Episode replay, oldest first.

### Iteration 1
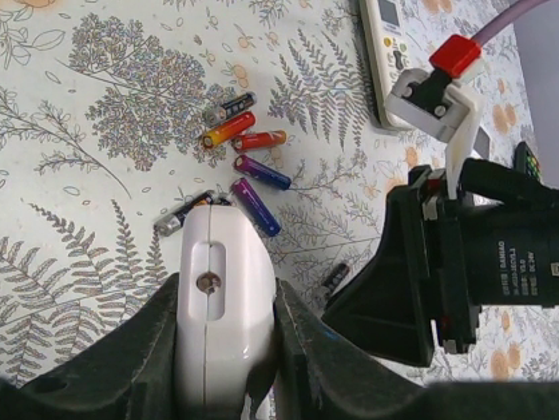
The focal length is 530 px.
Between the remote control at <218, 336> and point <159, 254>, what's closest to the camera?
the remote control at <218, 336>

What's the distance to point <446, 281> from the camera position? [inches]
about 11.0 inches

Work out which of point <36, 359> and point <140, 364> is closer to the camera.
point <140, 364>


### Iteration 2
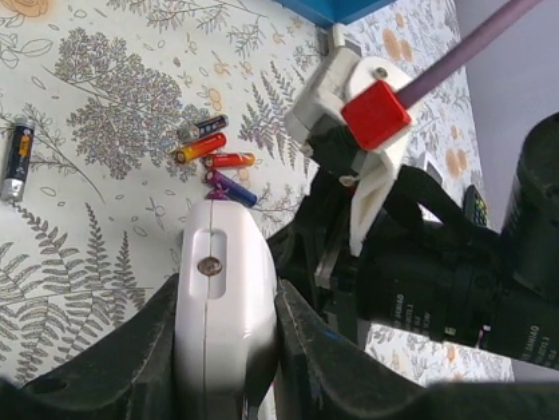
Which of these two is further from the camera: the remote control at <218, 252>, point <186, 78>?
point <186, 78>

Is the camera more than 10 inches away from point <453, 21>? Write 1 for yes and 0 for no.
1

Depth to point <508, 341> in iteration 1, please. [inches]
about 22.6 inches


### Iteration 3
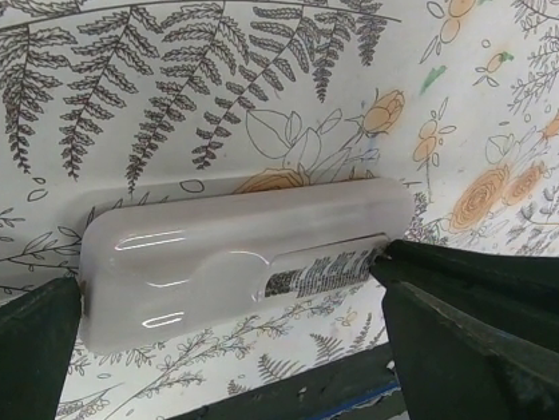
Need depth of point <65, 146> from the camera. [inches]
about 5.0 inches

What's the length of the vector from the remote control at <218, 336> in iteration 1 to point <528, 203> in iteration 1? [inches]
about 8.9 inches

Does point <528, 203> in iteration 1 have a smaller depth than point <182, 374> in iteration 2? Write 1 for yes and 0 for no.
0

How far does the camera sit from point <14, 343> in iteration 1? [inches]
about 8.8 inches

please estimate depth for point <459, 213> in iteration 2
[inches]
about 9.3 inches

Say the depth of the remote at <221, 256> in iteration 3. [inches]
about 6.1 inches

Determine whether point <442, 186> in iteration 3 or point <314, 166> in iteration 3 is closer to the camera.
point <314, 166> in iteration 3

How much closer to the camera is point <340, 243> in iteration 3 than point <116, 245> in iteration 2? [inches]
4.2 inches

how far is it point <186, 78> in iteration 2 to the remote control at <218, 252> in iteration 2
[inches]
about 10.8 inches

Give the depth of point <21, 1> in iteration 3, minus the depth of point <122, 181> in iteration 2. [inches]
-7.8 inches

